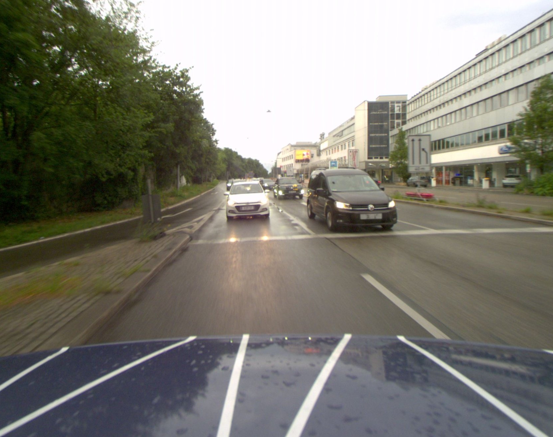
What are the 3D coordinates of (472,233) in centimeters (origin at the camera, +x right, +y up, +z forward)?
(525, -35, 888)

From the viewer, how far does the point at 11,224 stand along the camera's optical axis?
11.8m

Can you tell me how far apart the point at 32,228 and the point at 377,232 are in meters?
12.6

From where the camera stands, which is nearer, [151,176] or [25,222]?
[25,222]

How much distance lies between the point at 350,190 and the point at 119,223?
33.6ft

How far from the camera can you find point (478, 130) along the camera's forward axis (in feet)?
129

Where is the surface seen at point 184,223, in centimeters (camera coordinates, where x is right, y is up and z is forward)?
(-400, -18, 1265)

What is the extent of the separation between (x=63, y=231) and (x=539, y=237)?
14.8 m

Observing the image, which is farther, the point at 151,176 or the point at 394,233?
the point at 151,176

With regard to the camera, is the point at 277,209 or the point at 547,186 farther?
the point at 547,186

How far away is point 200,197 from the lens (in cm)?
2941

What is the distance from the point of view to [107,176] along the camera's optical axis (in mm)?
15622

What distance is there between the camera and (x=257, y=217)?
41.4ft

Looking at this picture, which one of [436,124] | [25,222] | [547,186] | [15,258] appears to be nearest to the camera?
[15,258]

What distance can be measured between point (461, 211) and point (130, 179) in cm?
1562

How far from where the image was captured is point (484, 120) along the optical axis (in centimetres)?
3763

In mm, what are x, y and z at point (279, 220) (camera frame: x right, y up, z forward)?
(35, -30, 11852)

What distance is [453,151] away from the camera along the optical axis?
44922mm

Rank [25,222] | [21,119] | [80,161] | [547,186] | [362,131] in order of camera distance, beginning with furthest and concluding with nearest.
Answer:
[362,131], [547,186], [80,161], [25,222], [21,119]

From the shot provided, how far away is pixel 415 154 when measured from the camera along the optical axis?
16.7 metres

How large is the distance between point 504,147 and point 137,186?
37.5 m

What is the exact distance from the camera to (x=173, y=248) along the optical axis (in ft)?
23.5

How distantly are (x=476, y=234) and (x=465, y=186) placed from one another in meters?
40.1
